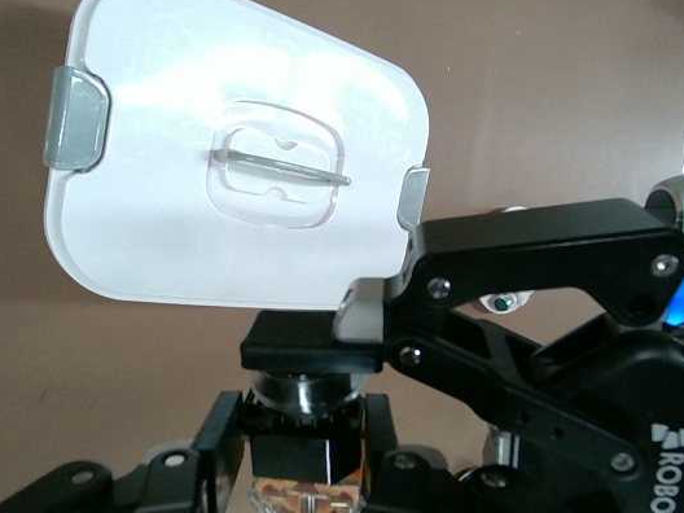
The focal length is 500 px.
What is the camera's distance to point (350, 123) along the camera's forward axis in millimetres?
463

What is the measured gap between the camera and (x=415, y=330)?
0.123m

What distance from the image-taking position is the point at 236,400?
0.153m

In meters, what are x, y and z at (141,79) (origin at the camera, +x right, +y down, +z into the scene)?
(-0.138, -0.122, 0.340)

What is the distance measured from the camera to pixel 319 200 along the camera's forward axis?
469 millimetres

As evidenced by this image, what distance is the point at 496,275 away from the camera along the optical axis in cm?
11.6

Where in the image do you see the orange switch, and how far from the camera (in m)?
[305, 457], 0.140 m

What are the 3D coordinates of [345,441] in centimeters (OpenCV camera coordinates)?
(0.1, 5.1, 14.1)

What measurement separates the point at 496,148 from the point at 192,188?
574 millimetres

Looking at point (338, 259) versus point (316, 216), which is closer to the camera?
point (316, 216)

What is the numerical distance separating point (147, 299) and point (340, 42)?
0.875 ft

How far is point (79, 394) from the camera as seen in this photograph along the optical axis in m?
0.502

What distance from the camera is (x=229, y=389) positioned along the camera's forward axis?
0.601 m

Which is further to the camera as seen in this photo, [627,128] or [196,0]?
[627,128]

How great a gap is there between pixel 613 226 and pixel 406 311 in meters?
0.051

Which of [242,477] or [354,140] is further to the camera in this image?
[242,477]

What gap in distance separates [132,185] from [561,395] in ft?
1.016

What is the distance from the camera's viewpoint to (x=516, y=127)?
826 mm

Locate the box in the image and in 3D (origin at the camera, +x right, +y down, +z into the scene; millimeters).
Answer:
[240, 166], at (-83, -73, 405)
